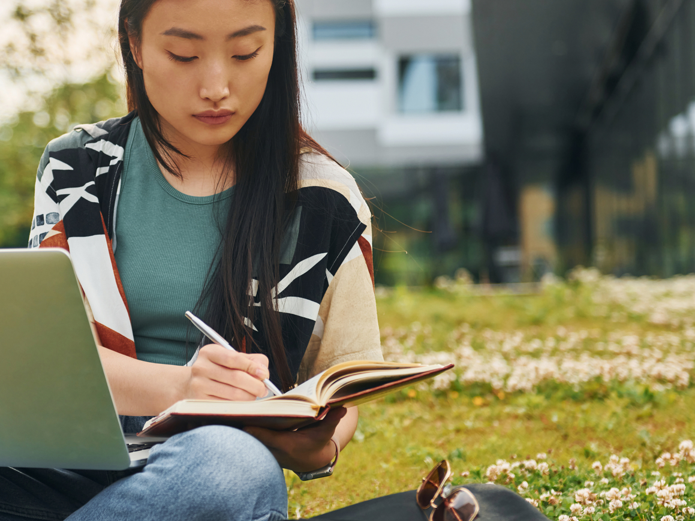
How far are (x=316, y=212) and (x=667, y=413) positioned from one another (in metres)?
2.45

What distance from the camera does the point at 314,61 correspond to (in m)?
32.8

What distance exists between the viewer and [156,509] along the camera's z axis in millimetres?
1652

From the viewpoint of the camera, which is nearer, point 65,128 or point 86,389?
point 86,389

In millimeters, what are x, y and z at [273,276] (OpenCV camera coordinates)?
(-164, 34, 2050)

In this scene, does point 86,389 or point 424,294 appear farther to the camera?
point 424,294

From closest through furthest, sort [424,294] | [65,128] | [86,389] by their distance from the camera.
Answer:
[86,389]
[424,294]
[65,128]

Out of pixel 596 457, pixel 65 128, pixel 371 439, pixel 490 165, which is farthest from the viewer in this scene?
pixel 490 165

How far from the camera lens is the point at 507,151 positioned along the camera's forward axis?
30.1 meters

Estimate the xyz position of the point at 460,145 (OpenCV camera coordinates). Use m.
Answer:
(3.66, -3.75, 30.53)

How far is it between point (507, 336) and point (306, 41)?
26938 millimetres

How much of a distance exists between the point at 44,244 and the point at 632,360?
3.82 metres

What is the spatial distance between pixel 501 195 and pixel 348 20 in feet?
46.5

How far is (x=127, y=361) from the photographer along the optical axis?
1.83 meters

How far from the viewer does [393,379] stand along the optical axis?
1.58 metres

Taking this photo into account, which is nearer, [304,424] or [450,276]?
[304,424]

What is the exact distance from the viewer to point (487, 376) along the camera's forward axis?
4.77 meters

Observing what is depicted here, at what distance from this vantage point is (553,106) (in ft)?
81.6

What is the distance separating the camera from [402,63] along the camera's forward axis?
3242cm

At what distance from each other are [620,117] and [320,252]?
59.4 feet

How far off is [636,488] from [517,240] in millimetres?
23767

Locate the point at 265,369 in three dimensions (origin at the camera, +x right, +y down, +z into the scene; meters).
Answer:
(-0.15, 0.20, 1.71)

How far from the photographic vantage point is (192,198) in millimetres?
2169
